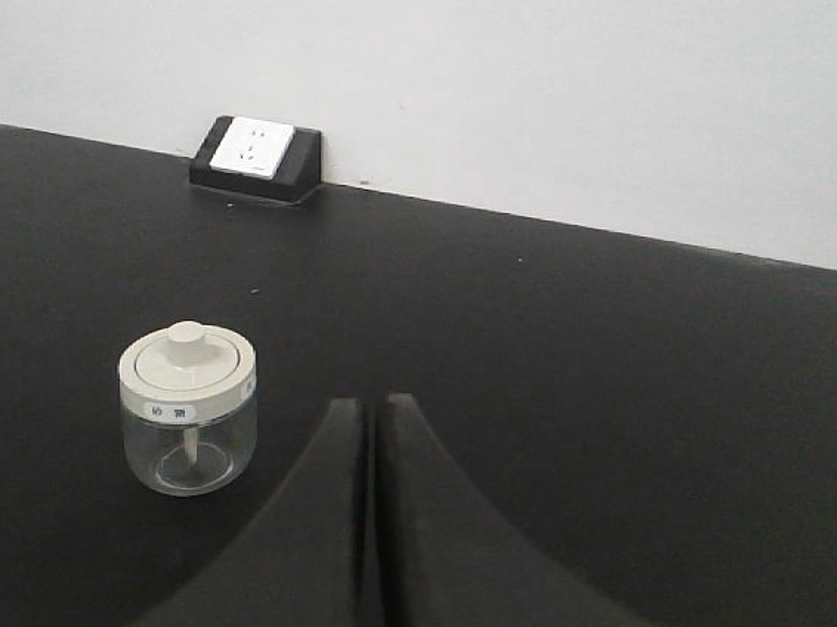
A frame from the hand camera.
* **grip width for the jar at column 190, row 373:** 8 cm
